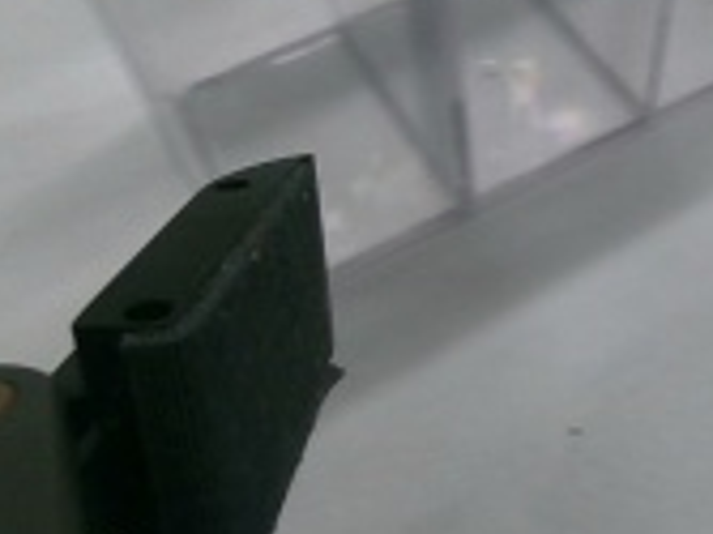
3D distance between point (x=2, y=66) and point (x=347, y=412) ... 11 cm
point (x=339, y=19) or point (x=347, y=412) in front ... point (x=347, y=412)
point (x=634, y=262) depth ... 17 cm
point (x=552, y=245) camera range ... 17 cm
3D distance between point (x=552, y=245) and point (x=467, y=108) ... 4 cm
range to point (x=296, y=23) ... 21 cm
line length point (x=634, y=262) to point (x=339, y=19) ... 9 cm
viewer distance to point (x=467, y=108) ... 19 cm
